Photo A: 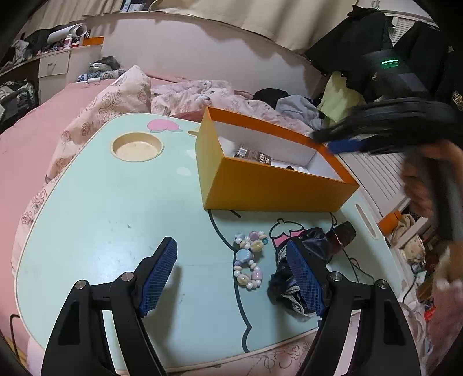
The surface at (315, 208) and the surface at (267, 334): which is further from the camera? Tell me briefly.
Probably the surface at (315, 208).

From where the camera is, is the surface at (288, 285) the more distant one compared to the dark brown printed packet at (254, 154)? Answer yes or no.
No.

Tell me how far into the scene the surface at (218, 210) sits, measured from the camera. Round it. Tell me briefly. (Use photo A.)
Maybe 19 cm.

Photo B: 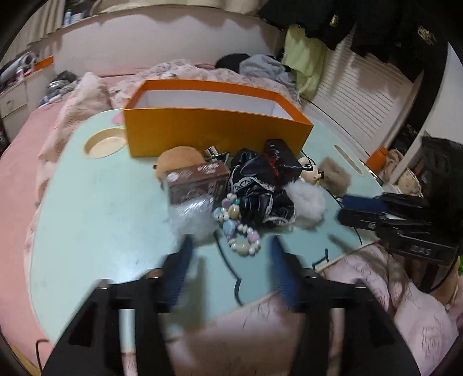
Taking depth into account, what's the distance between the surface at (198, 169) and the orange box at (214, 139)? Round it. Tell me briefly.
My estimate is 7 cm.

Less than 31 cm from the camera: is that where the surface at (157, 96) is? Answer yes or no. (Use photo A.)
No.

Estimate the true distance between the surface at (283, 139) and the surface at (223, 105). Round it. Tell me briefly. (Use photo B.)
Best guess: 13 cm.

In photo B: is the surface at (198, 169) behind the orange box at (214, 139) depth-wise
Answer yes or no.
No.

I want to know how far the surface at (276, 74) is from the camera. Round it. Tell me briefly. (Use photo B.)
Roughly 101 cm from the viewpoint.

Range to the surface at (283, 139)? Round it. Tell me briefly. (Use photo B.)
Approximately 23 cm.

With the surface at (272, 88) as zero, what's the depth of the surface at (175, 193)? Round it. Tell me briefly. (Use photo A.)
Approximately -101 cm.

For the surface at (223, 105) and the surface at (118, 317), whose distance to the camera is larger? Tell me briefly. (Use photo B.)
The surface at (223, 105).

